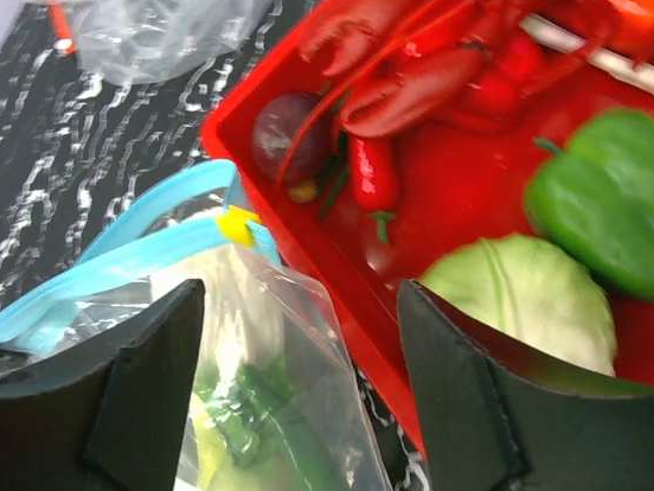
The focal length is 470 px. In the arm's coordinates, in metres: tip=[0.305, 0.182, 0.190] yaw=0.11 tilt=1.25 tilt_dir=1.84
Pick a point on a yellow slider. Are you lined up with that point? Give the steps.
Yellow slider: at (236, 224)
Where the gripper would land if lowered straight down: (416, 341)
Gap right in the picture ≈ -0.014 m
Gap up in the picture ≈ 0.020 m
Picture right, in the arm's axes = (cos(yaw), sin(yaw)) = (cos(0.11), sin(0.11)) = (0.994, 0.110)
Picture up, in the arm's axes = (-sin(yaw), cos(yaw)) = (-0.110, 0.994)
Move = gap right × picture right + gap up × picture up = -0.014 × (0.994, 0.110) + 0.020 × (-0.110, 0.994) = (-0.016, 0.018) m
New position = tip + move = (0.305, 0.182) + (-0.016, 0.018) = (0.289, 0.200) m
Length of the move = √((-0.016)² + 0.018²) = 0.024 m
Lined up (within 0.02 m)? 0.024 ≥ 0.02, so no
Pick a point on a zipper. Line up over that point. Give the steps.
Zipper: at (100, 272)
Where the gripper would land if lowered straight down: (416, 341)
Gap right in the picture ≈ -0.062 m
Gap up in the picture ≈ 0.007 m
Picture right, in the arm's axes = (cos(yaw), sin(yaw)) = (cos(0.11), sin(0.11)) = (0.994, 0.110)
Picture up, in the arm's axes = (-sin(yaw), cos(yaw)) = (-0.110, 0.994)
Move = gap right × picture right + gap up × picture up = -0.062 × (0.994, 0.110) + 0.007 × (-0.110, 0.994) = (-0.062, 0.000) m
New position = tip + move = (0.305, 0.182) + (-0.062, 0.000) = (0.243, 0.182) m
Length of the move = √((-0.062)² + 0.000²) = 0.062 m
Lined up to begin with (within 0.02 m)? 0.062 ≥ 0.02, so no
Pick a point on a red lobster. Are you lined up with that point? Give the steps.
Red lobster: at (424, 89)
Where the gripper would land if lowered straight down: (416, 341)
Gap right in the picture ≈ 0.034 m
Gap up in the picture ≈ 0.126 m
Picture right, in the arm's axes = (cos(yaw), sin(yaw)) = (cos(0.11), sin(0.11)) = (0.994, 0.110)
Picture up, in the arm's axes = (-sin(yaw), cos(yaw)) = (-0.110, 0.994)
Move = gap right × picture right + gap up × picture up = 0.034 × (0.994, 0.110) + 0.126 × (-0.110, 0.994) = (0.020, 0.129) m
New position = tip + move = (0.305, 0.182) + (0.020, 0.129) = (0.325, 0.311) m
Length of the move = √(0.020² + 0.129²) = 0.131 m
Lined up (within 0.02 m)? 0.131 ≥ 0.02, so no
